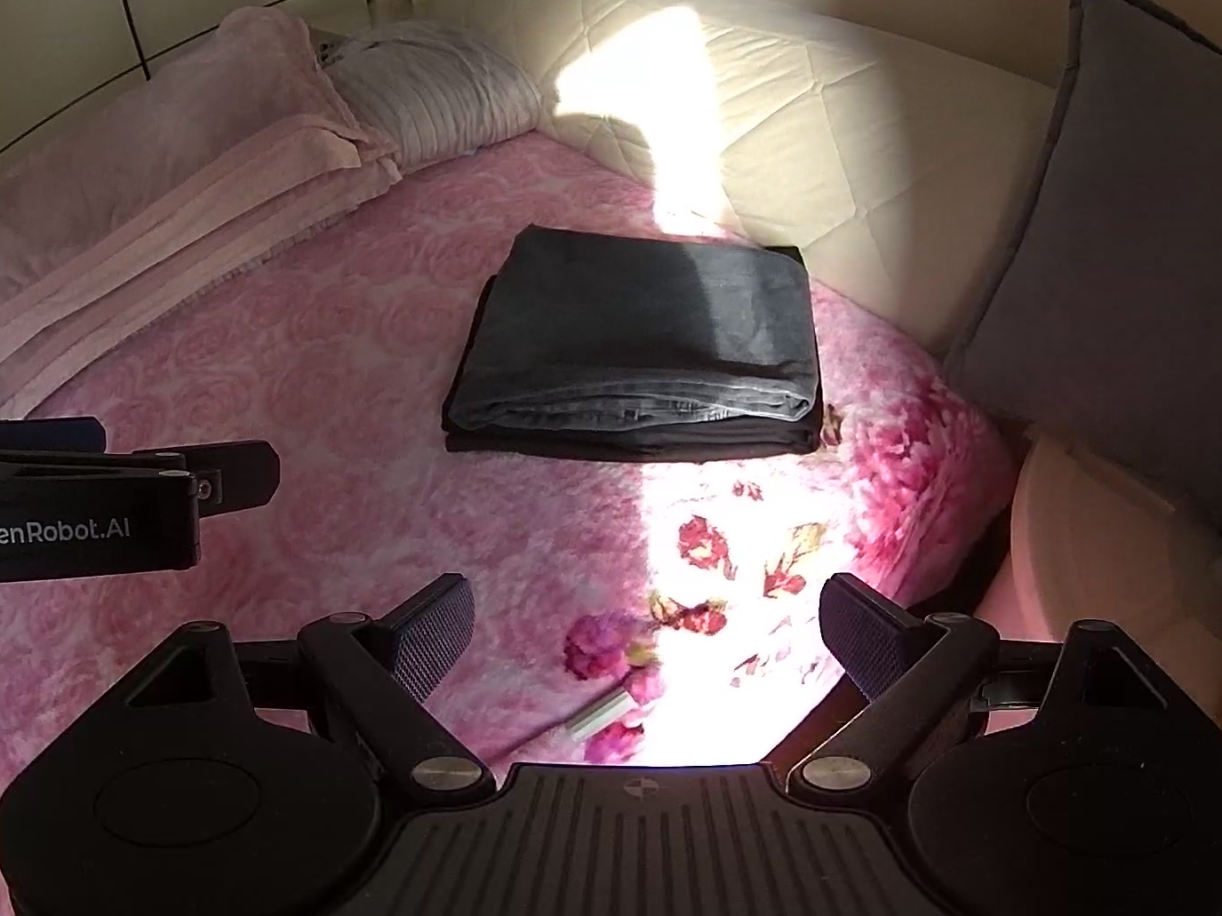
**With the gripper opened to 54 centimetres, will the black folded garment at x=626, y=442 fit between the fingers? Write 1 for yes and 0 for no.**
1

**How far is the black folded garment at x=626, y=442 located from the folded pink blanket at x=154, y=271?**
Estimated: 75.2 centimetres.

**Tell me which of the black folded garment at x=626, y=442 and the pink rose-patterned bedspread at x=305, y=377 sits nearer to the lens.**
The black folded garment, by the look of it.

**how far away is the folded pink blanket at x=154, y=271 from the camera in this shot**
It's roughly 76.9 centimetres from the lens.

